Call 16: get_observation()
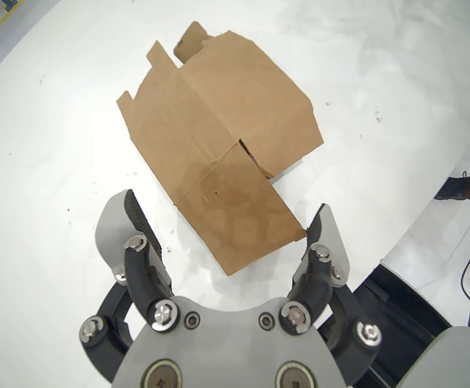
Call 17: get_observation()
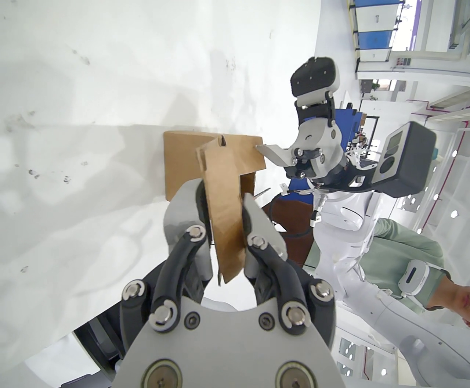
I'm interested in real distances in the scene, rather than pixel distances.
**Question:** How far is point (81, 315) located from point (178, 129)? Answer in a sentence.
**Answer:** The actual distance between point (81, 315) and point (178, 129) is close to 223 millimetres.

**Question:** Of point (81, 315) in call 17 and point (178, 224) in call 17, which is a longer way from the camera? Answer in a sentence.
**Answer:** Of point (81, 315) in call 17 and point (178, 224) in call 17, the one sitting further away is point (81, 315) in call 17.

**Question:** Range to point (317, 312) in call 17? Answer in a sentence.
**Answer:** Point (317, 312) in call 17 sits 62 millimetres from the camera.

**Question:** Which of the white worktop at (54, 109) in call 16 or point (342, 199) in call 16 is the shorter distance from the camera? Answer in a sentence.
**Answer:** Of the white worktop at (54, 109) in call 16 and point (342, 199) in call 16, the lower depth value goes to point (342, 199) in call 16.

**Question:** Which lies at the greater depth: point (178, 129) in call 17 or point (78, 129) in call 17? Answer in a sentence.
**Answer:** Depth comparison of point (178, 129) in call 17 and point (78, 129) in call 17: the farther is point (178, 129) in call 17.

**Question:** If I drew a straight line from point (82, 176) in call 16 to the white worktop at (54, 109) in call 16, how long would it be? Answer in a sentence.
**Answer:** The direct distance between point (82, 176) in call 16 and the white worktop at (54, 109) in call 16 works out to 109 millimetres.

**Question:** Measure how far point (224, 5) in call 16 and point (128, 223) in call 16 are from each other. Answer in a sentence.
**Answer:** The distance separating point (224, 5) in call 16 and point (128, 223) in call 16 is roughly 292 millimetres.

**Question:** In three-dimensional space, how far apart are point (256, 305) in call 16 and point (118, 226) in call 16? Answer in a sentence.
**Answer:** The distance separating point (256, 305) in call 16 and point (118, 226) in call 16 is roughly 142 millimetres.

